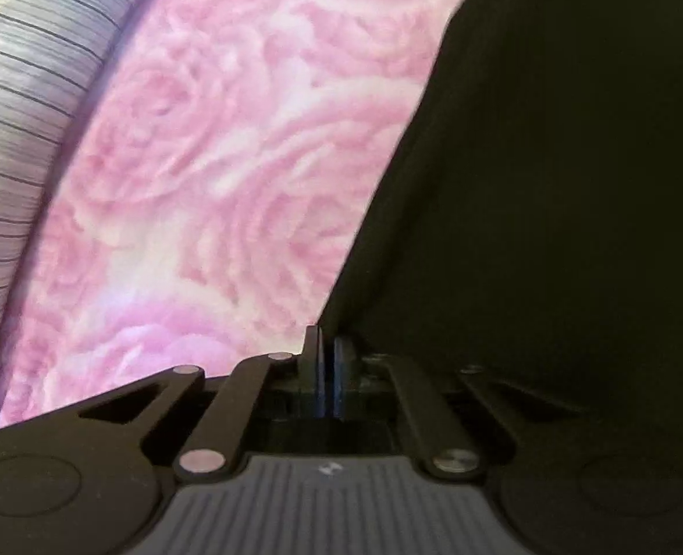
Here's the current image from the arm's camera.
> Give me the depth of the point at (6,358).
It's about 225 millimetres away.
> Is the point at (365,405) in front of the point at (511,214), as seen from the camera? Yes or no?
Yes.
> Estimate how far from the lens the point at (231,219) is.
It's roughly 202 millimetres from the lens.
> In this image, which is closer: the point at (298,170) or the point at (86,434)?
That would be the point at (86,434).
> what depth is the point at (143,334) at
212 millimetres, roughly.
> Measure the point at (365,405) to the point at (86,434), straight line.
About 65 millimetres, straight-line.
